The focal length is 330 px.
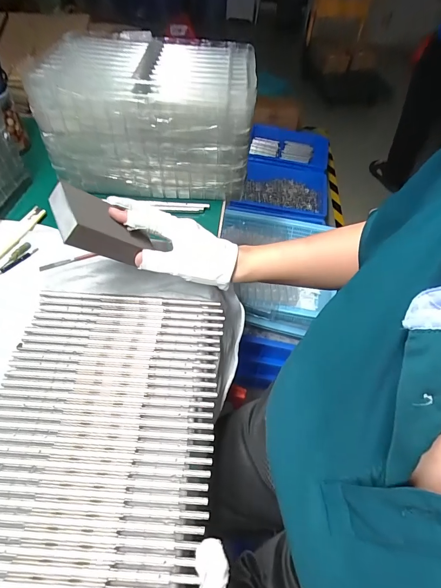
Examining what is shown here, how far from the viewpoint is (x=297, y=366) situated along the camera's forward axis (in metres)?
0.258

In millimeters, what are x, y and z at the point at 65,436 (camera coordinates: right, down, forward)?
(-141, 130, 303)

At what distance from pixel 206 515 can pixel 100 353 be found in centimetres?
18.4

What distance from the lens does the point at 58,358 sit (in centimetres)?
34.8

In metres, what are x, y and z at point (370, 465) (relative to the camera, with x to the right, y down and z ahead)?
(0.086, 0.098, 0.191)

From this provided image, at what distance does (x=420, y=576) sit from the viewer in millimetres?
155

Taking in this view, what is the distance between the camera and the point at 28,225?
45.2cm

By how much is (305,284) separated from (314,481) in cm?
24.4

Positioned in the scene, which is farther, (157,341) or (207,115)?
(207,115)

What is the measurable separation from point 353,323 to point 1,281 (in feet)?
1.298

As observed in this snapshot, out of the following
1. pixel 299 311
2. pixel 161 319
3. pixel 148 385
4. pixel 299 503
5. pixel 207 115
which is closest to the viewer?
pixel 299 503

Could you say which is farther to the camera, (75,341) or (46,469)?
(75,341)

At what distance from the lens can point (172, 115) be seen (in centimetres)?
41.4

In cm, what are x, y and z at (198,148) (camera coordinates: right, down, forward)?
(-2.9, -19.4, 44.5)

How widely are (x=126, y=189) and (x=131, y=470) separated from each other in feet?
1.232

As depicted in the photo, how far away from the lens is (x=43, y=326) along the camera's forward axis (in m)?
0.368

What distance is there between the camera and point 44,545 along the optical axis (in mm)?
258

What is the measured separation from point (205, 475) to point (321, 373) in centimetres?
14.4

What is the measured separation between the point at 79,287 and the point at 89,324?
5.5cm

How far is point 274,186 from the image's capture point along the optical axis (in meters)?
1.442

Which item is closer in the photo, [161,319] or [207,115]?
[161,319]

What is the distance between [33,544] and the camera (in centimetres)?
25.8

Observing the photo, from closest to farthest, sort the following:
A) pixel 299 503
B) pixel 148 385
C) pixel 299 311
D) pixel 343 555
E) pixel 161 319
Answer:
pixel 343 555, pixel 299 503, pixel 148 385, pixel 161 319, pixel 299 311
